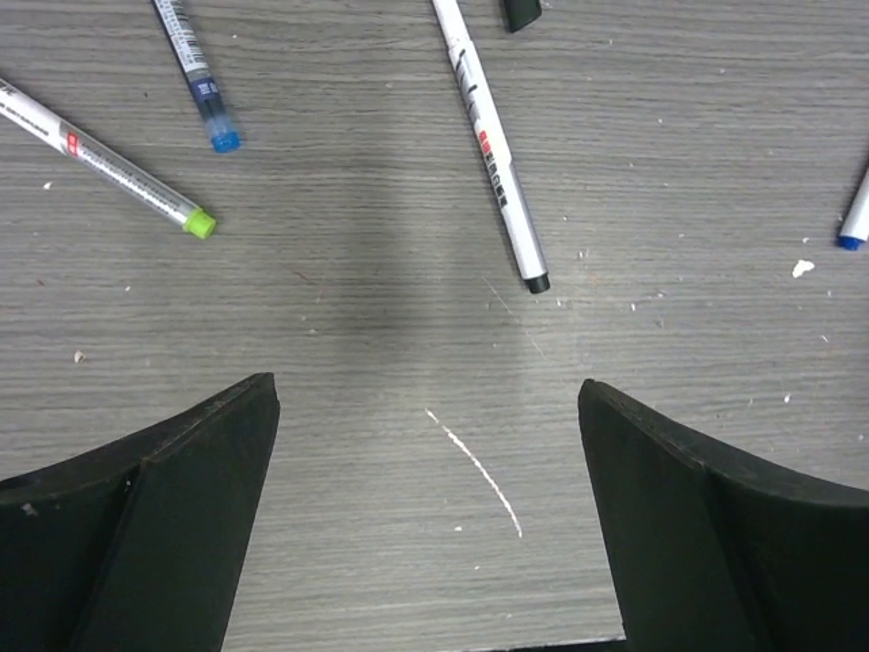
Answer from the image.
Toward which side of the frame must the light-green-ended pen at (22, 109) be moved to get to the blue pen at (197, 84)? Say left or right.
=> right
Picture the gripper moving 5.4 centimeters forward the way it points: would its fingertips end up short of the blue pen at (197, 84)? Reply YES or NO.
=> YES.
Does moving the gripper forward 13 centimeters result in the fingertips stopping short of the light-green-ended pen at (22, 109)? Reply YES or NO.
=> NO.
